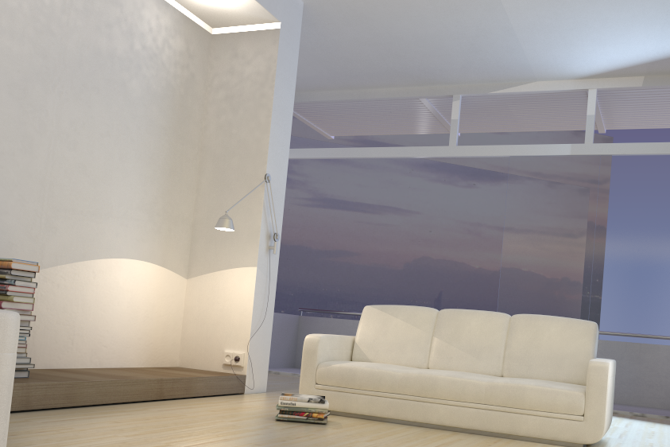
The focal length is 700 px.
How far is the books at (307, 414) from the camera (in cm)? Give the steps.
Endpoints: (278, 413), (328, 415)
Actual size ≈ 32.8 cm
Apparent size = √((328 − 278)² + (415 − 413)²) = 50 px
Depth = focal length × actual size ÷ apparent size = 700 × 32.8 ÷ 50 = 459.2 cm
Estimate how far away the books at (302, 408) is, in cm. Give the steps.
Endpoints: (276, 406), (328, 410)
Actual size ≈ 34.4 cm
Apparent size = √((328 − 276)² + (410 − 406)²) = 52 px
Depth = focal length × actual size ÷ apparent size = 700 × 34.4 ÷ 52 = 463.1 cm
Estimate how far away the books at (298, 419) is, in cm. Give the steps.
Endpoints: (275, 417), (327, 420)
Actual size ≈ 34.0 cm
Apparent size = √((327 − 275)² + (420 − 417)²) = 52 px
Depth = focal length × actual size ÷ apparent size = 700 × 34.0 ÷ 52 = 457.7 cm
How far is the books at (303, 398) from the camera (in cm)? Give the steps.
Endpoints: (279, 396), (325, 400)
Actual size ≈ 30.1 cm
Apparent size = √((325 − 279)² + (400 − 396)²) = 46 px
Depth = focal length × actual size ÷ apparent size = 700 × 30.1 ÷ 46 = 458.0 cm
